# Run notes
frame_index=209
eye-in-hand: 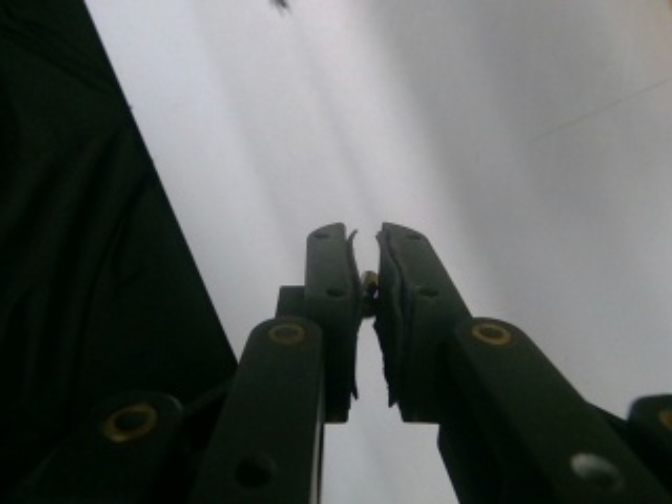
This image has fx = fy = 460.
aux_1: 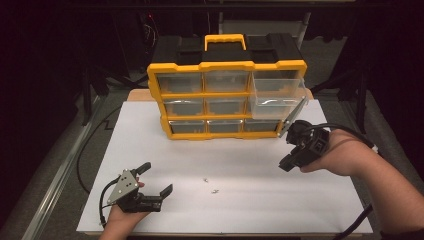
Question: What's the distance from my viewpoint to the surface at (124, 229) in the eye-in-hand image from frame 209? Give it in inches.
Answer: 13.9 in.

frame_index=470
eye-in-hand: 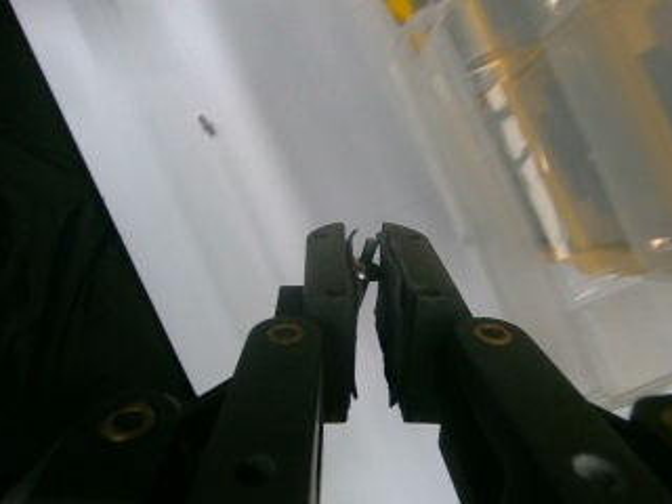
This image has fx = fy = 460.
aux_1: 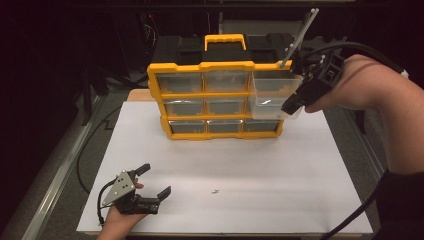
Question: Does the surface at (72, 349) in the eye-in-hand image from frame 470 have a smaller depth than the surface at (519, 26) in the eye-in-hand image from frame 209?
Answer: No.

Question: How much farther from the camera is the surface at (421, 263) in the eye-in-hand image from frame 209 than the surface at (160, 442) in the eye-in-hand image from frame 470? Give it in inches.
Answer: 1.6 in.

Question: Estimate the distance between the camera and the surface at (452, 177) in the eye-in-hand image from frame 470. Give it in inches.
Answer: 16.2 in.

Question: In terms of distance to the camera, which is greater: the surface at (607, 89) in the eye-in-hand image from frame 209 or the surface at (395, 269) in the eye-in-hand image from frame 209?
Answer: The surface at (607, 89) in the eye-in-hand image from frame 209.

